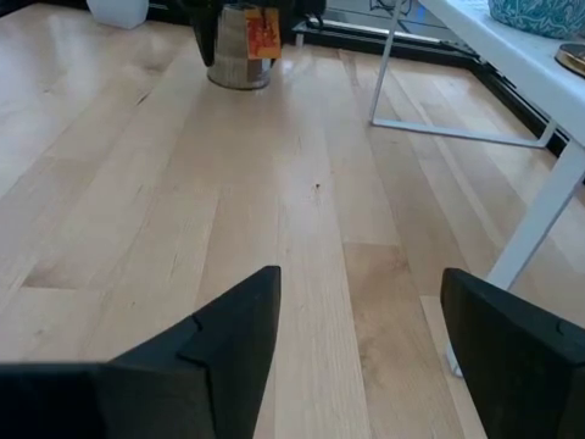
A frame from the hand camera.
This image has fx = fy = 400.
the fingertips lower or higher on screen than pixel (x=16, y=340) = higher
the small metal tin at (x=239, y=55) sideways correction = left by 114 mm
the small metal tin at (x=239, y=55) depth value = 449 mm
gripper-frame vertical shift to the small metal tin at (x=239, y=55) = up by 71 mm
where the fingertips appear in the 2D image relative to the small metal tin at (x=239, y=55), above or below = below
